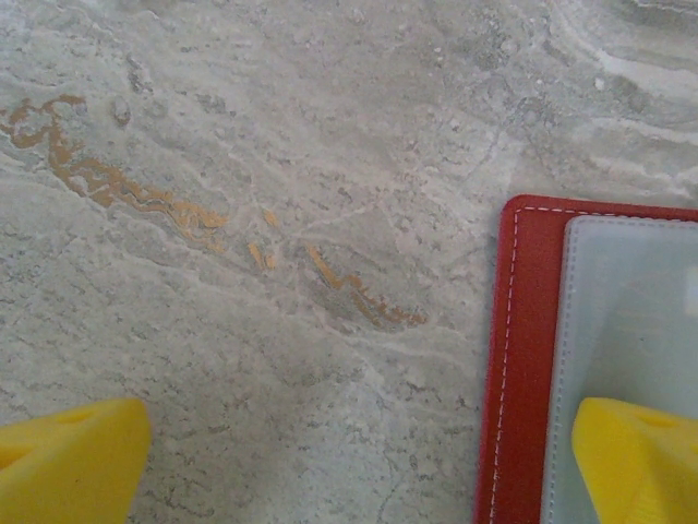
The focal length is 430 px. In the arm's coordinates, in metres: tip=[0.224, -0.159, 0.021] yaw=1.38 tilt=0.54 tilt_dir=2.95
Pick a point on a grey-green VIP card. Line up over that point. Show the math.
Grey-green VIP card: pixel (626, 346)
Spot straight below the gripper: (360, 412)
Gap right in the picture ≈ 0.063 m
Gap up in the picture ≈ 0.015 m
Picture right, in the arm's axes = (cos(yaw), sin(yaw)) = (cos(1.38), sin(1.38)) = (0.190, 0.982)
Picture up, in the arm's axes = (-sin(yaw), cos(yaw)) = (-0.982, 0.190)
Move = gap right × picture right + gap up × picture up = 0.063 × (0.190, 0.982) + 0.015 × (-0.982, 0.190) = (-0.003, 0.065) m
Target = tip + move = (0.224, -0.159) + (-0.003, 0.065) = (0.221, -0.094) m
Distance to move = √((-0.003)² + 0.065²) = 0.065 m
Lined up already (within 0.02 m)? 0.065 ≥ 0.02, so no
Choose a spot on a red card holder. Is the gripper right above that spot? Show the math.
Red card holder: pixel (534, 221)
Spot straight below the gripper: (360, 412)
Gap right in the picture ≈ 0.042 m
Gap up in the picture ≈ 0.046 m
Picture right, in the arm's axes = (cos(yaw), sin(yaw)) = (cos(1.38), sin(1.38)) = (0.190, 0.982)
Picture up, in the arm's axes = (-sin(yaw), cos(yaw)) = (-0.982, 0.190)
Move = gap right × picture right + gap up × picture up = 0.042 × (0.190, 0.982) + 0.046 × (-0.982, 0.190) = (-0.037, 0.050) m
Target = tip + move = (0.224, -0.159) + (-0.037, 0.050) = (0.187, -0.109) m
Distance to move = √((-0.037)² + 0.050²) = 0.062 m
Lined up (within 0.02 m)? 0.062 ≥ 0.02, so no
